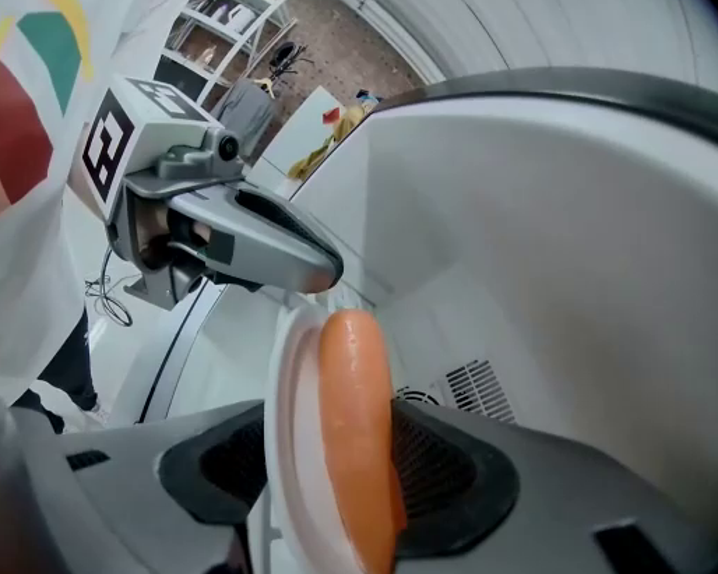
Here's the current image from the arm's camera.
The camera is separated from the spot at pixel (185, 341) by 316 millimeters.
The camera is separated from the spot at pixel (376, 187) by 198 millimeters.
The camera is separated from the spot at pixel (377, 197) by 204 millimeters.
The camera is separated from the spot at pixel (294, 127) by 1579 millimeters.
The camera is separated from the spot at pixel (335, 183) by 194 millimeters.
The camera is separated from the spot at pixel (349, 194) by 202 millimeters.
